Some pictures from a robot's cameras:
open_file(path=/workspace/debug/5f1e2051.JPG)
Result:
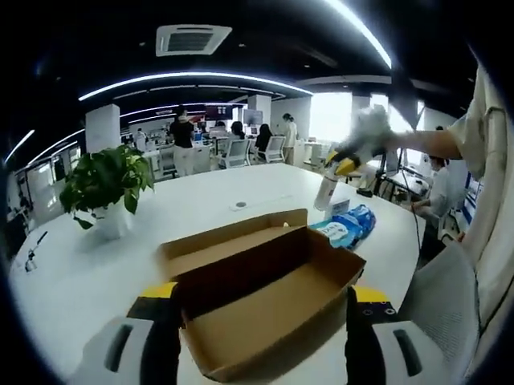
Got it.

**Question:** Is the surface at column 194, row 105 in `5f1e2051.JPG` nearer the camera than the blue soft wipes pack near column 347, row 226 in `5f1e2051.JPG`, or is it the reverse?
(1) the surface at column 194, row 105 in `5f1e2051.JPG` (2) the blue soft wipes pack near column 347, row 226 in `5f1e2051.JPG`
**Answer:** 2

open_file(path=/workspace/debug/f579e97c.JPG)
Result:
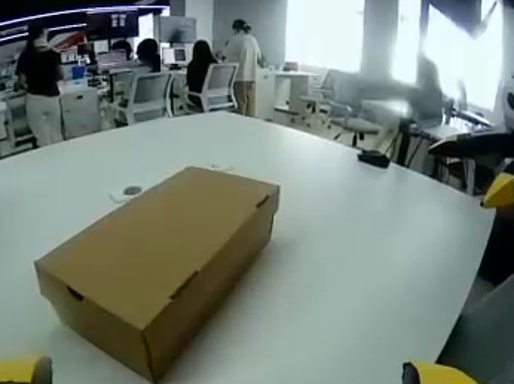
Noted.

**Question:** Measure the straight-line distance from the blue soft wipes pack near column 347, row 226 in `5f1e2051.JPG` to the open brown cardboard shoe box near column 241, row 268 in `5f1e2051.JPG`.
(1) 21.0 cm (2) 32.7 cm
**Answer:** 2

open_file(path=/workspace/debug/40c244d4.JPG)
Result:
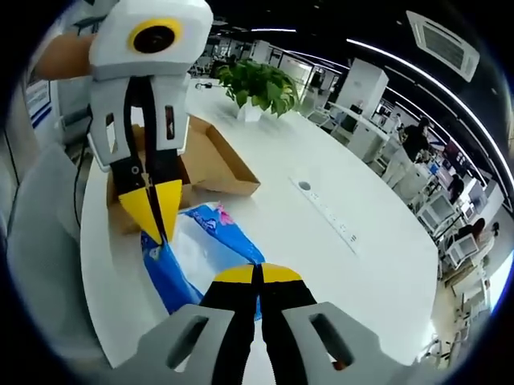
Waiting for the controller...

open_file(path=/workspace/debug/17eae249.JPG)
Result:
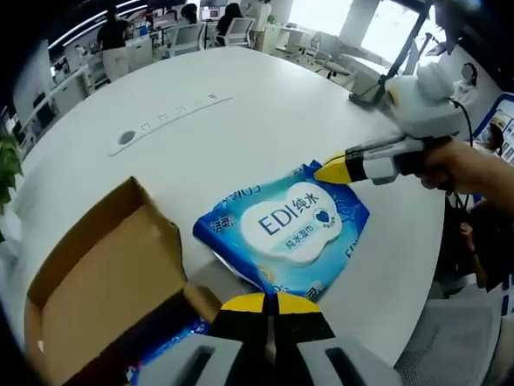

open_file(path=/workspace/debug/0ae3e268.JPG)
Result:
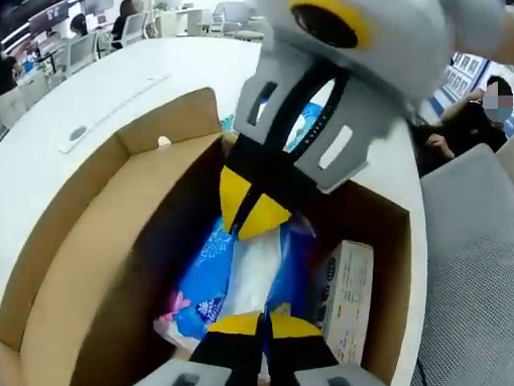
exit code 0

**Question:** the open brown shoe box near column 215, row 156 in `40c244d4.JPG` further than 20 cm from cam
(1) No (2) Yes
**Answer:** 2

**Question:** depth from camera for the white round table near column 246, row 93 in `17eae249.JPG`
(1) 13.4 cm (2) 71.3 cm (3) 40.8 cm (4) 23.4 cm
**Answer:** 3

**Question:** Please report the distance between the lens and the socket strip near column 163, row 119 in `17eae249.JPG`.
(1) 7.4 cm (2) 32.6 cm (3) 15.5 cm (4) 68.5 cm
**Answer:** 2

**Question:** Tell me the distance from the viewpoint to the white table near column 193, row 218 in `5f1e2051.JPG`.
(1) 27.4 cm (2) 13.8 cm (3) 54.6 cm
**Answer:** 3

